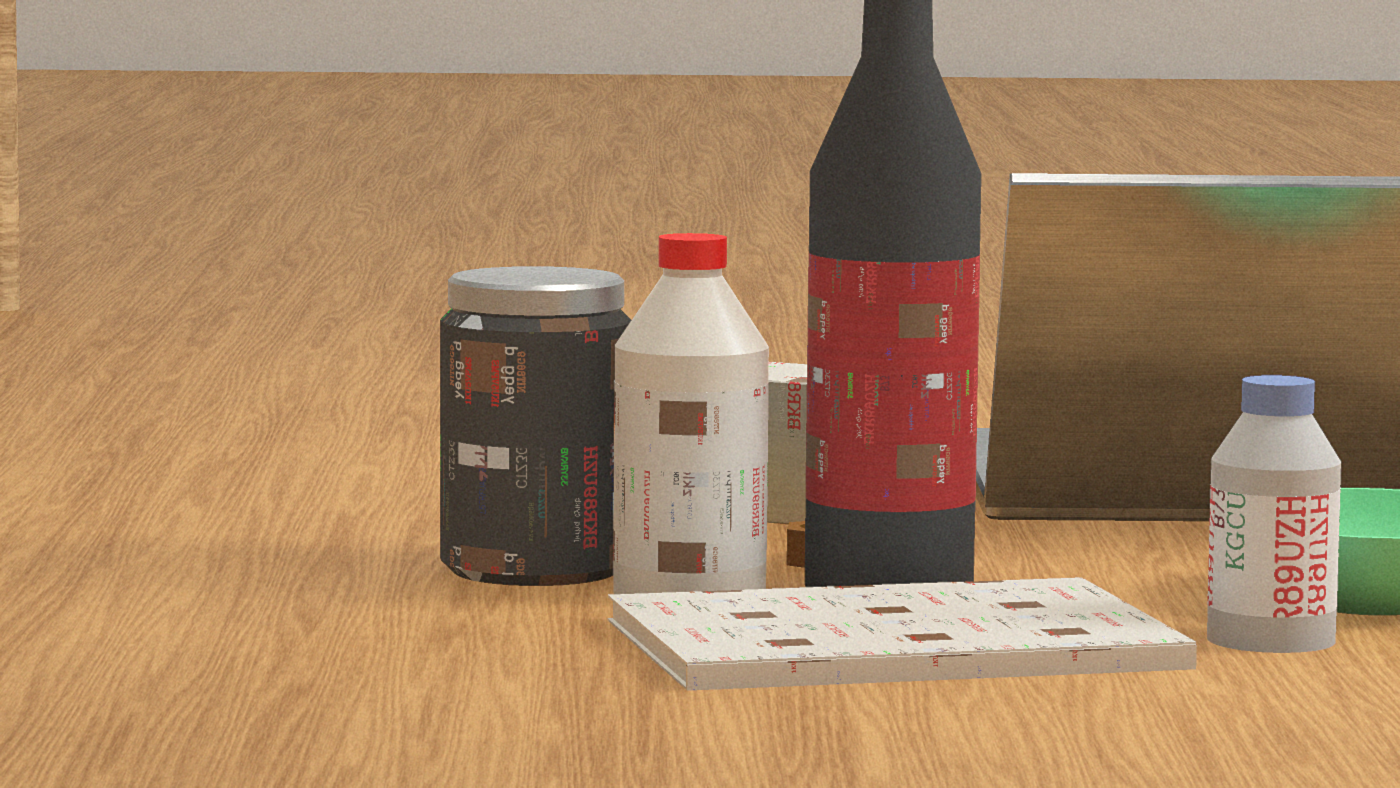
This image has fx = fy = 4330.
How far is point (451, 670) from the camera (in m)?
1.75
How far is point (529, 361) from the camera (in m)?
1.91
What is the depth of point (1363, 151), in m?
4.24
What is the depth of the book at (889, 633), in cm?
180.1
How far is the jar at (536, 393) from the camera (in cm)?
196.8
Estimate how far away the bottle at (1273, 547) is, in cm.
180.4
